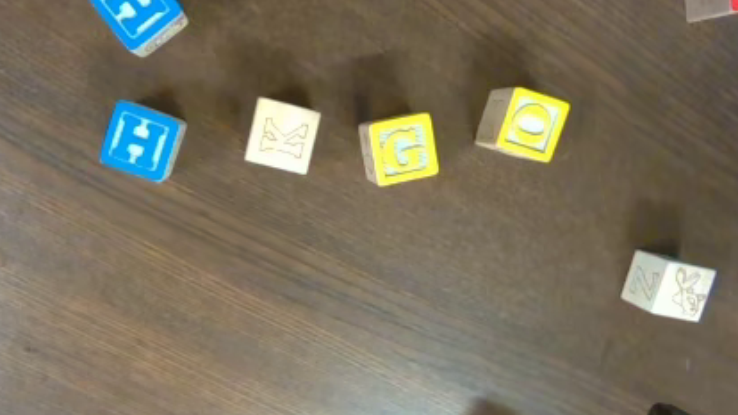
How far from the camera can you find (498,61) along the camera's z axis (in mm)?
320

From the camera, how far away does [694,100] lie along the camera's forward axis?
34.6 centimetres

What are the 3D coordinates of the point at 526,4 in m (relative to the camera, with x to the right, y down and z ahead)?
(0.082, -0.106, 0.319)

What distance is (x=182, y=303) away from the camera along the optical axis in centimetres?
30.5

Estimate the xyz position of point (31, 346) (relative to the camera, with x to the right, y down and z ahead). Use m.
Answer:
(-0.182, 0.075, 0.292)

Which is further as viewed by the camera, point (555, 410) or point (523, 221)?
point (555, 410)

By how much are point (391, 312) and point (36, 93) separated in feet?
0.717

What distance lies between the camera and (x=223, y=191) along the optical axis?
301 millimetres

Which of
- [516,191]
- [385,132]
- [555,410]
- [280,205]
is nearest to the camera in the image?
[385,132]

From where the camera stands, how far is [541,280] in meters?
0.343

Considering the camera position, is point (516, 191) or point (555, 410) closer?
point (516, 191)

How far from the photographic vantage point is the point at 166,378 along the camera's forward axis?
12.15 inches

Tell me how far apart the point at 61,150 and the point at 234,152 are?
0.087 metres

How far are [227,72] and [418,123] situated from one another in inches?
3.93

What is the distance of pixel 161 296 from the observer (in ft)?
0.991

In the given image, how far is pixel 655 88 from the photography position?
1.115ft

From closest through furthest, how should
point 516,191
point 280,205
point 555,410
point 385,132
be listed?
point 385,132
point 280,205
point 516,191
point 555,410

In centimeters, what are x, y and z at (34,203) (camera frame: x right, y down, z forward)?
(-17.2, -0.2, 28.3)

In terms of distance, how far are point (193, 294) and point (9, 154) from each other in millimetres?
117

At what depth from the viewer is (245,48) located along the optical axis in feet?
0.965

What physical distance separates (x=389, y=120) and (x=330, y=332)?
0.123 m

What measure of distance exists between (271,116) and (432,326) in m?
0.152

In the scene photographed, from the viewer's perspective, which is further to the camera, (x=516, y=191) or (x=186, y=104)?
(x=516, y=191)
